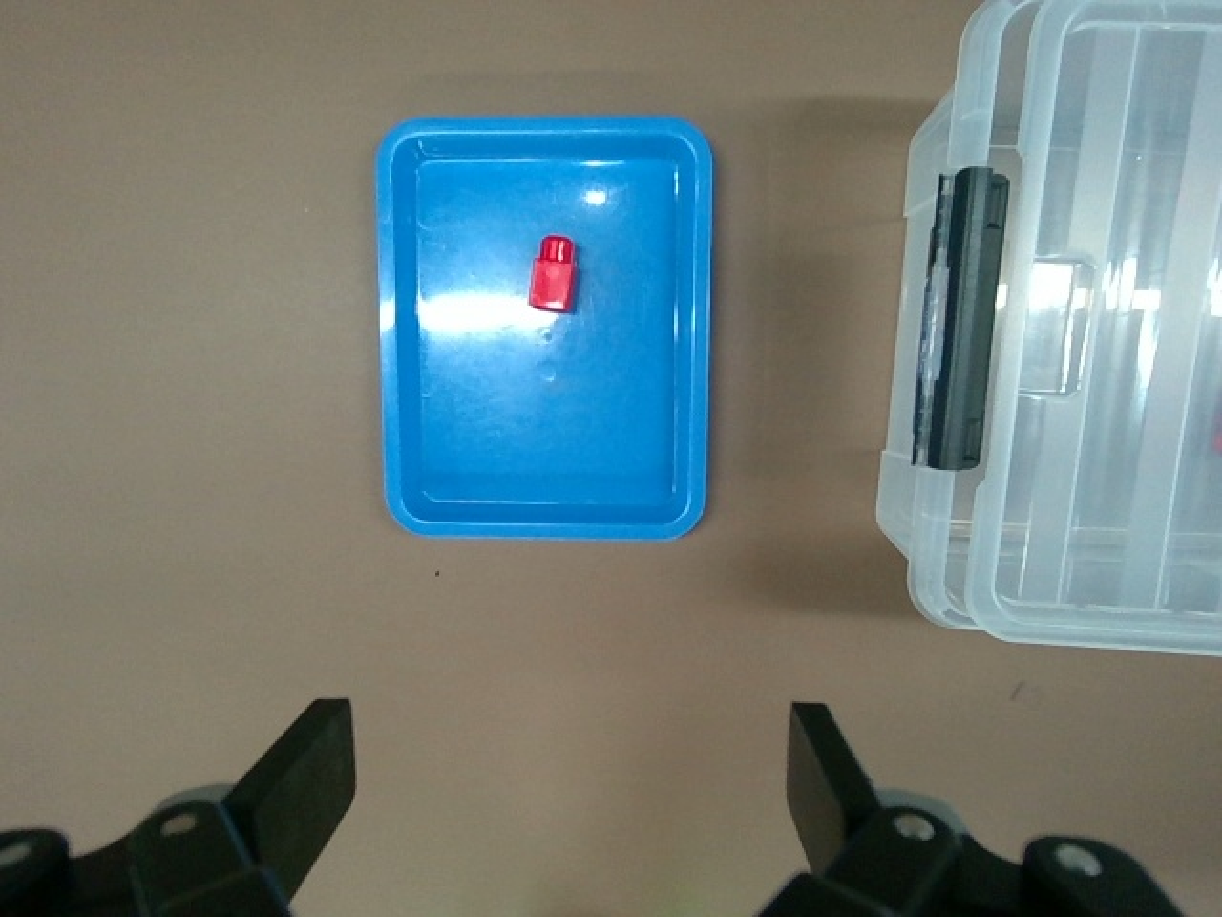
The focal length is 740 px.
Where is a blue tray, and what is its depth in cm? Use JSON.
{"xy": [537, 425], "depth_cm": 63.0}
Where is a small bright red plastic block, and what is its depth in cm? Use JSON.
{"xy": [554, 272], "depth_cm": 58.4}
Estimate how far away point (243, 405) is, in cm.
63.4
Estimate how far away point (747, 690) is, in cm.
65.7
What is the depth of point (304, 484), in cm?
64.2
